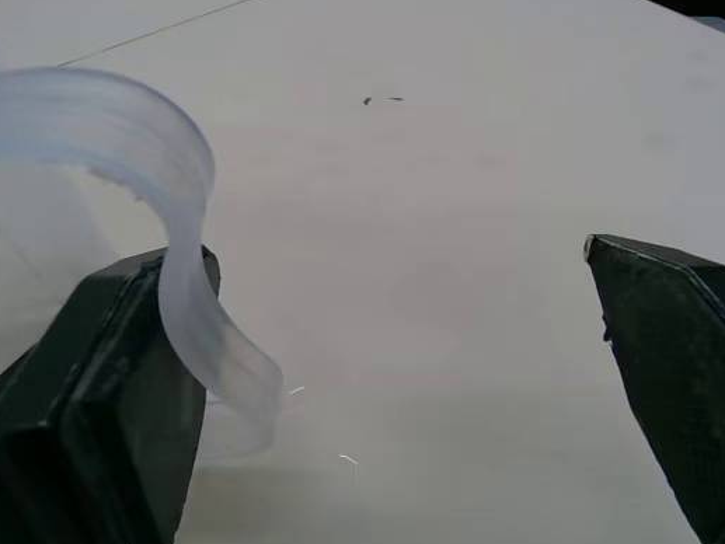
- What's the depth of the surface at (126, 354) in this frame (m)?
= 0.063
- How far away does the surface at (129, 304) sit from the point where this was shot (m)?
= 0.067
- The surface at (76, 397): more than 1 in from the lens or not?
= Yes
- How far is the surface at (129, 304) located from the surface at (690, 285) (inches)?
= 2.8
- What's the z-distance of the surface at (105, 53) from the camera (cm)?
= 29.0
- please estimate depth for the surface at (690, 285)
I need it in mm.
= 70
